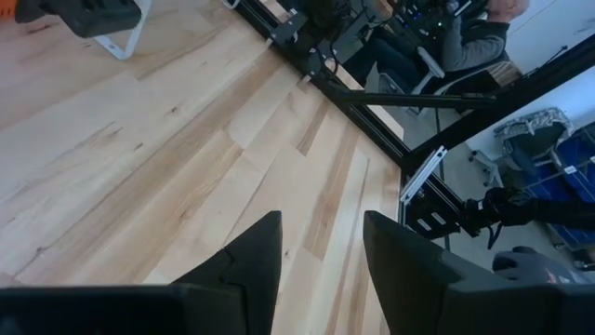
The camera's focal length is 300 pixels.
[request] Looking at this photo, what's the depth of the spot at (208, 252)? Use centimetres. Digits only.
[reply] 32.2
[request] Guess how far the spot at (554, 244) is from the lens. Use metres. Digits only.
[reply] 4.505
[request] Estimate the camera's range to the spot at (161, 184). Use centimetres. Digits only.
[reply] 32.6
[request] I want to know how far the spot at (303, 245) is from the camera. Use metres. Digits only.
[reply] 0.411
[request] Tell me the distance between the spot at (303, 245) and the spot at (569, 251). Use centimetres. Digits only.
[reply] 584.5
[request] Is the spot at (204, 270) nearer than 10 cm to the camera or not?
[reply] yes
